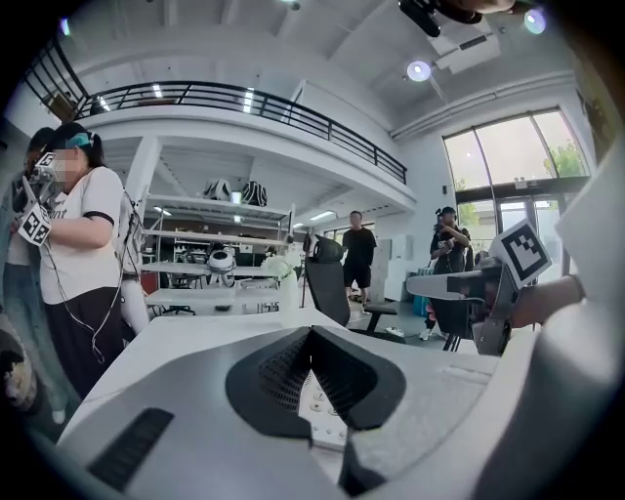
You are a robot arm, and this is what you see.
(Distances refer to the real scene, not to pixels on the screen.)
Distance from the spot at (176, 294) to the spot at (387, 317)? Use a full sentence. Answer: The real-world distance between the spot at (387, 317) and the spot at (176, 294) is approximately 3.29 metres.
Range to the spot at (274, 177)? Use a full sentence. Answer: From where the picture was taken, the spot at (274, 177) is about 2.82 metres away.
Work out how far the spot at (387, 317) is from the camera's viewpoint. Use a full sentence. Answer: In camera coordinates, the spot at (387, 317) has a depth of 2.26 metres.
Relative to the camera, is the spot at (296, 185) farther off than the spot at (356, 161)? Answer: yes
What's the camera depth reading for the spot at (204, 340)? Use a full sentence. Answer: Seen from the camera, the spot at (204, 340) lies at a depth of 0.34 metres.
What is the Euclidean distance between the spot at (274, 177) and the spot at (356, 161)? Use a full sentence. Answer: The segment joining the spot at (274, 177) and the spot at (356, 161) has a length of 1.64 metres.
